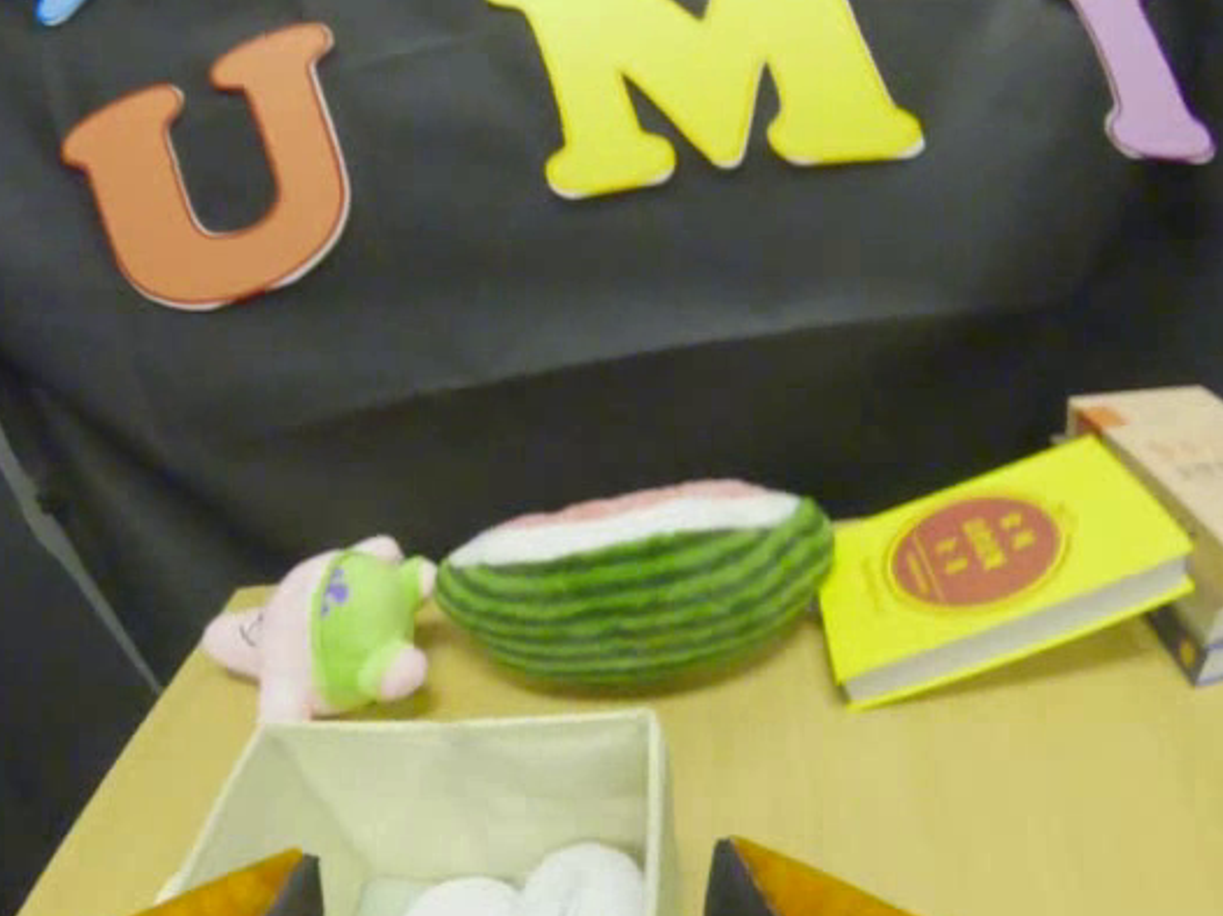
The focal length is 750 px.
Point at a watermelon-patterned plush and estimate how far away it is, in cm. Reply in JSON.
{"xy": [617, 594], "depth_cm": 49.0}
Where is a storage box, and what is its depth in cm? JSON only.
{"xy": [422, 803], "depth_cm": 35.0}
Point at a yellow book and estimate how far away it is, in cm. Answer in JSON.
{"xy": [1040, 552], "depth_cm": 43.4}
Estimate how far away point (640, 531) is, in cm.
49.5
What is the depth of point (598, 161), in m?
0.577
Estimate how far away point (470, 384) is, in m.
0.708
